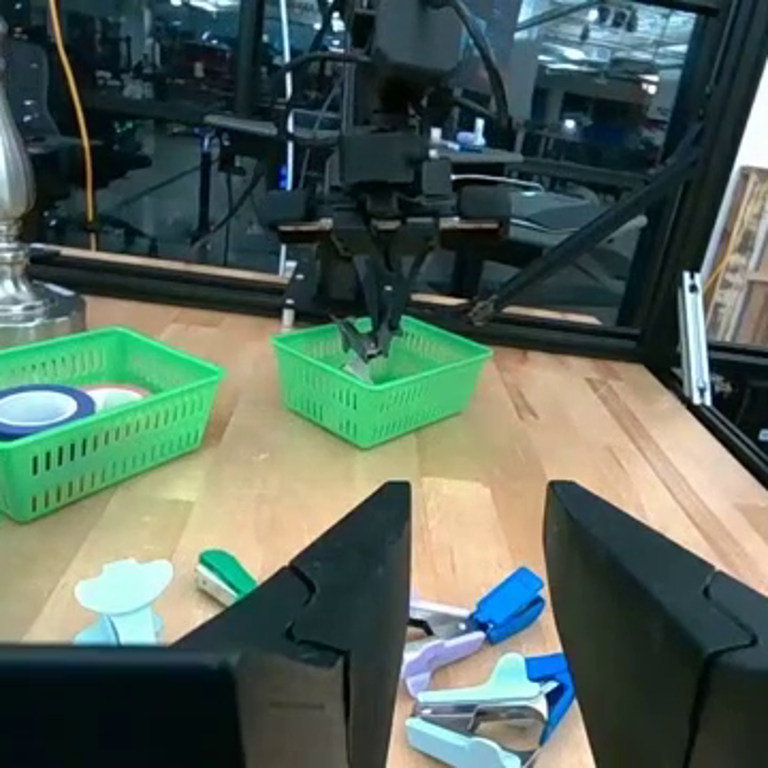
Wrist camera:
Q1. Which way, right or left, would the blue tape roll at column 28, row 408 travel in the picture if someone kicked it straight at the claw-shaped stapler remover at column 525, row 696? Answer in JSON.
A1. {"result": "right"}

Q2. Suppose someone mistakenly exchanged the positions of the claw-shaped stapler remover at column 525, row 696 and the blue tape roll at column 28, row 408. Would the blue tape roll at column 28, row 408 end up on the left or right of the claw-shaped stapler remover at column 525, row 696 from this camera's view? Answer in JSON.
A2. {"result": "right"}

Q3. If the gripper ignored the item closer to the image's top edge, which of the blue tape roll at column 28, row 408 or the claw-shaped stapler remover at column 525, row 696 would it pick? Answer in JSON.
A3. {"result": "the claw-shaped stapler remover"}

